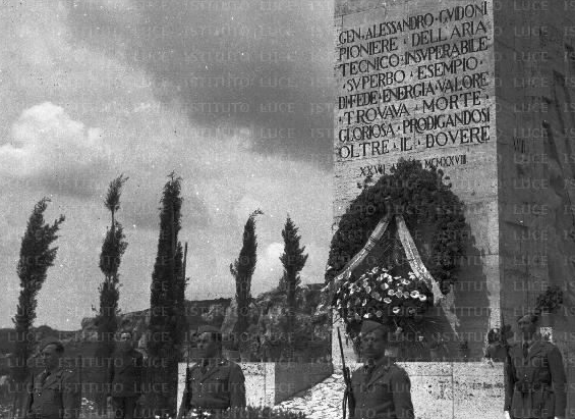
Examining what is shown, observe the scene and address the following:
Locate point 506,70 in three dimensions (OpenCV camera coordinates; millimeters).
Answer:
(4544, -2874, 18526)

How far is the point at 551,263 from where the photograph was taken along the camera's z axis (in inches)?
749

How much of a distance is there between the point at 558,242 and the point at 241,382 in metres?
12.8

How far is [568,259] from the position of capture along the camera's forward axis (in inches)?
784

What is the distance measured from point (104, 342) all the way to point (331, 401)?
58.1ft

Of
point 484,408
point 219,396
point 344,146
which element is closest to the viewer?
point 219,396

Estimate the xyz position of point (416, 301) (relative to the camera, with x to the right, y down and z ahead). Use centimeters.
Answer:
(248, 176, 1709)

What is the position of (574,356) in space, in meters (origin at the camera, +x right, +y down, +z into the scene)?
(4.54, 2.32, 14.04)

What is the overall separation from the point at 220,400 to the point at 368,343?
6.26 ft

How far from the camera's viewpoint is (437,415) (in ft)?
43.0

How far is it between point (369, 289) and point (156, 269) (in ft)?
46.5

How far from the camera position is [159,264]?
2995 cm

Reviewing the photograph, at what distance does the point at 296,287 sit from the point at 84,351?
409 inches

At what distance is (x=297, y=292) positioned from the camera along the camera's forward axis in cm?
4047

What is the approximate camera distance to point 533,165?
18692mm

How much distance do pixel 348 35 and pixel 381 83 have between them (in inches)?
58.2

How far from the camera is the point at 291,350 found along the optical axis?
20.6 meters

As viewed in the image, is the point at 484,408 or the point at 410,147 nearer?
the point at 484,408

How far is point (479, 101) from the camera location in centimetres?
1815

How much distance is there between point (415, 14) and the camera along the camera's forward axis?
1937cm

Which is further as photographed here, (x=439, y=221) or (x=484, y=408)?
(x=439, y=221)

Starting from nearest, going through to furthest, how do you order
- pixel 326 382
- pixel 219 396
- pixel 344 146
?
1. pixel 219 396
2. pixel 326 382
3. pixel 344 146
